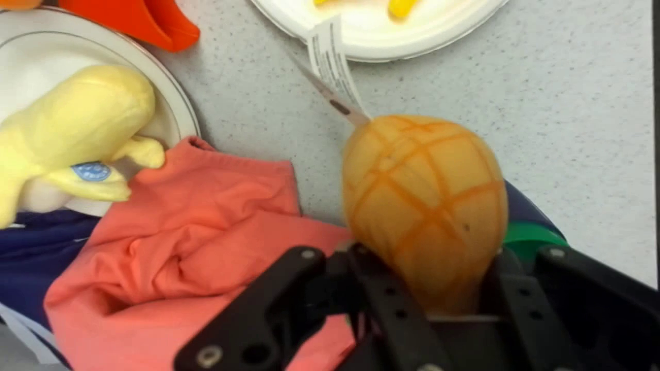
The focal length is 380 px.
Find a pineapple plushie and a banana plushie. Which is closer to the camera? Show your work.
Pineapple plushie: pixel (425, 206), depth ≈ 11.8 cm
Banana plushie: pixel (78, 123), depth ≈ 20.8 cm
Compare the depths: 11.8 < 20.8
Closer to the camera: pineapple plushie
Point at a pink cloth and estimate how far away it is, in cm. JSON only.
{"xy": [180, 263], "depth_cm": 28.8}
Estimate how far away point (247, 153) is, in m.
0.286
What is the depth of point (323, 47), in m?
0.175
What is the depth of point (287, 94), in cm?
25.7
